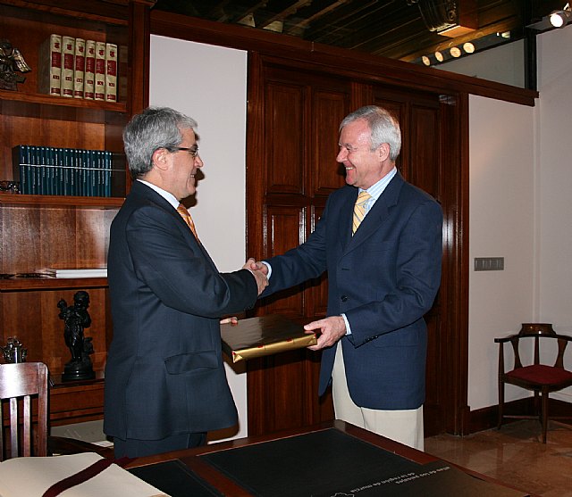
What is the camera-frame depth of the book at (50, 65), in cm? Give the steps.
Edge pixels: (52, 34), (50, 95)
Actual size across the view ≈ 28.0 cm
Size in the image = √((52 − 50)² + (95 − 34)²) = 61 px
Focal length ≈ 640 px
Depth = focal length × actual size / size in the image = 640 × 28.0 / 61 = 293.8 cm
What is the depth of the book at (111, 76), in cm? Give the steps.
Edge pixels: (111, 43), (111, 101)
Actual size across the view ≈ 27.7 cm
Size in the image = 101 − 43 = 58 px
Depth = focal length × actual size / size in the image = 640 × 27.7 / 58 = 305.7 cm
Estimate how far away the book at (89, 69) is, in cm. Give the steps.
Edge pixels: (90, 40), (88, 99)
Actual size across the view ≈ 27.6 cm
Size in the image = √((90 − 88)² + (99 − 40)²) = 59 px
Depth = focal length × actual size / size in the image = 640 × 27.6 / 59 = 299.4 cm
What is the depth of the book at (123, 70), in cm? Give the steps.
Edge pixels: (123, 45), (123, 101)
Actual size across the view ≈ 26.8 cm
Size in the image = 101 − 45 = 56 px
Depth = focal length × actual size / size in the image = 640 × 26.8 / 56 = 306.3 cm
